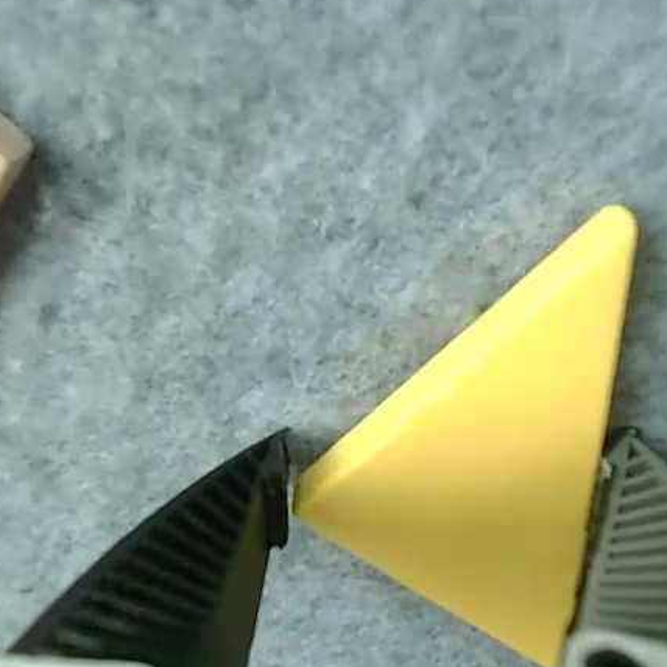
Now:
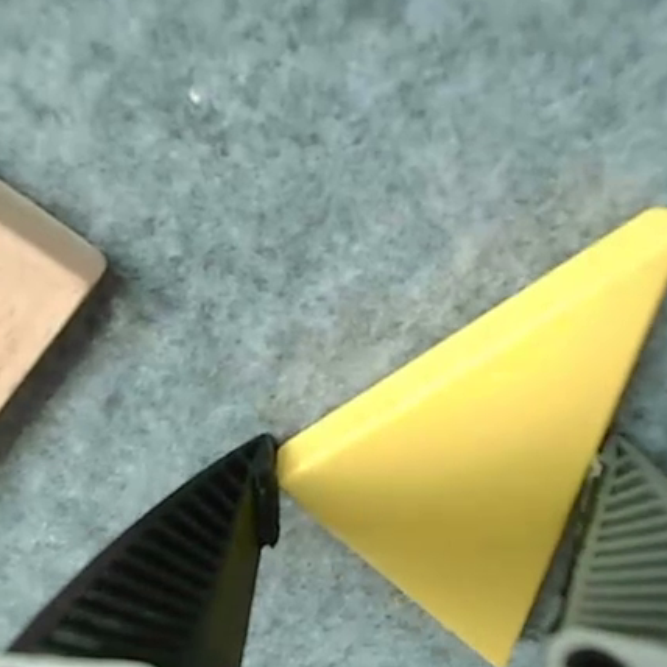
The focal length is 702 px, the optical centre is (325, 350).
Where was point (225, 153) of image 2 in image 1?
[154, 16]
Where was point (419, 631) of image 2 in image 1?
[387, 578]
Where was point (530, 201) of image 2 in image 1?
[485, 71]
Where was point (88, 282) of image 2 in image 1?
[8, 161]
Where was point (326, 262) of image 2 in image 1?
[269, 146]
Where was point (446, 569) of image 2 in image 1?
[408, 498]
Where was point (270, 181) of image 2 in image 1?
[204, 49]
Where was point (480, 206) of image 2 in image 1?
[432, 77]
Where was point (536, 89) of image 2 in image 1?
out of view
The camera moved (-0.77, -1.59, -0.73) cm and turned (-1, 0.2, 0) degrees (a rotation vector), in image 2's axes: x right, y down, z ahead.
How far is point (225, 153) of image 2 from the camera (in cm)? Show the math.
Match in image 1: (154, 16)
Lens distortion: small
With the camera's turn undone = (154, 16) rotated by (1, -0.2, 0) degrees = (150, 1)
Shift in y = 1 − 153 = -152 px
Pixels from centre = 1 − 350 = -349 px
Depth = (focal length × move down − pixels from centre × move ahead) ÷ shift = (702 × (-1.59) − (-349) × (-0.73)) ÷ (-152) = (-1116.18 − 254.77) ÷ (-152) = -1370.95 ÷ (-152) = 9.0 cm
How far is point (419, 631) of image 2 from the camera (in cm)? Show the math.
Match in image 1: (387, 578)
Lens distortion: small
With the camera's turn undone = (387, 578) rotated by (1, -0.2, 0) degrees = (384, 564)
Shift in y = 564 − 631 = -67 px
Pixels from centre = 564 − 350 = 214 px
Depth = (focal length × move down − pixels from centre × move ahead) ÷ shift = (702 × (-1.59) − 214 × (-0.73)) ÷ (-67) = (-1116.18 − (-156.22)) ÷ (-67) = -959.96 ÷ (-67) = 14.3 cm
